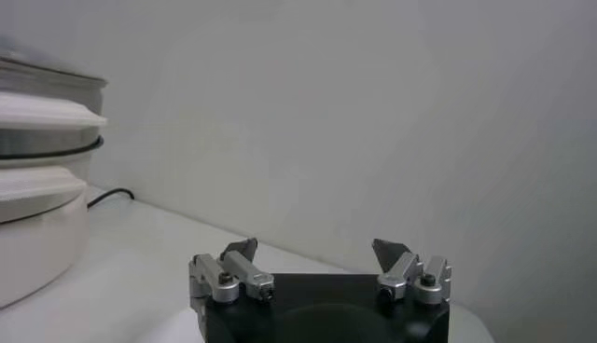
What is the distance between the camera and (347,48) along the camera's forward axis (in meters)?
0.459

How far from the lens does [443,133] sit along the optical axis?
44.1 centimetres

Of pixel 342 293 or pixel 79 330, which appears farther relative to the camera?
pixel 79 330

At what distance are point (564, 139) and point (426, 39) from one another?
227mm

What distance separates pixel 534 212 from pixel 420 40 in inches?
11.50

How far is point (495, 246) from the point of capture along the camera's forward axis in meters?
0.446

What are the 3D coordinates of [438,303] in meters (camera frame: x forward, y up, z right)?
(0.146, -0.063, 0.066)

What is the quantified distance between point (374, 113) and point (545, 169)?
244 millimetres

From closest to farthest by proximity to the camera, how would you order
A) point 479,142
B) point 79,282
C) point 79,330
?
point 79,330, point 79,282, point 479,142

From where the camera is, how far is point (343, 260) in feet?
1.675

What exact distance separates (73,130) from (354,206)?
1.232 ft

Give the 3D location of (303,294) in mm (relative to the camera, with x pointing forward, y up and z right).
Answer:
(147, -59, 1)

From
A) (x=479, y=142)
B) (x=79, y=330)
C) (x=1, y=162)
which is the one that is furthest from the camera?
(x=479, y=142)

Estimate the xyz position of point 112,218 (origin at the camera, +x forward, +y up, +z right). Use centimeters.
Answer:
(50.4, -7.6, -31.5)

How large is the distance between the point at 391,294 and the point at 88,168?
340 mm

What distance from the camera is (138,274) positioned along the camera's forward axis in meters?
0.379

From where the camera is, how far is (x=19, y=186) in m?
0.229

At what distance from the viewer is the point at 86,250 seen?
401mm

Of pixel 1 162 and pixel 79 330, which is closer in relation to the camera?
pixel 1 162

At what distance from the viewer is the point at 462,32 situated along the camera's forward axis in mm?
417

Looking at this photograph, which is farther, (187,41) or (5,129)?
(187,41)

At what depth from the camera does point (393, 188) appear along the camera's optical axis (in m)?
0.472

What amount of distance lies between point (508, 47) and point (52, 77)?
0.515 m
